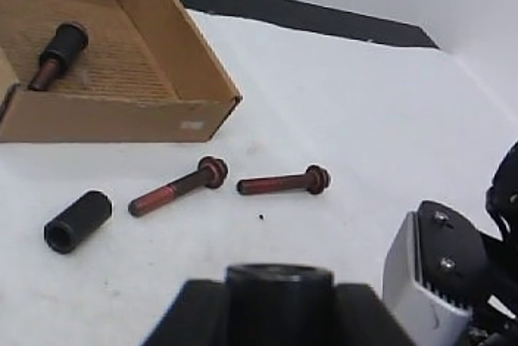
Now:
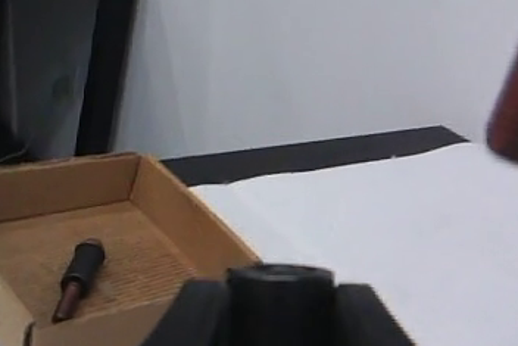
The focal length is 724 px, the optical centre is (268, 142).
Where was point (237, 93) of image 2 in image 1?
out of view
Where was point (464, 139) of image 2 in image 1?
[436, 45]
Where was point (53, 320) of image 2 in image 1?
[29, 88]
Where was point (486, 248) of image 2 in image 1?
[431, 150]
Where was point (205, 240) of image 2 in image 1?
[187, 61]
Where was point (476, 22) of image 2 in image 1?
out of view
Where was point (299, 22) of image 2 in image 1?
out of view
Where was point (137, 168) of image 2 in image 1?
out of view
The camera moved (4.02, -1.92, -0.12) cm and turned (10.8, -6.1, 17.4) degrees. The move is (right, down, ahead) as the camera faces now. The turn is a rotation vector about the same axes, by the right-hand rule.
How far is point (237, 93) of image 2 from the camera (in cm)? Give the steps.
In image 1: out of view, so can't triangulate
Depth ≈ 123.5 cm
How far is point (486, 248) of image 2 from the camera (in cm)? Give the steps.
In image 1: (431, 150)
Lens distortion: small
Without the rotation = (431, 150) rotated by (-10.8, 6.1, -17.4) degrees = (532, 225)
Parallax in x = 532 − 486 = 46 px
Pixels from centre = 532 − 268 = 264 px
Depth = (focal length × move right − pixels from centre × move ahead) ÷ parallax = (724 × 4.02 − 264 × (-0.12)) ÷ 46 = (2910.48 − (-31.68)) ÷ 46 = 2942.16 ÷ 46 = 64.0 cm
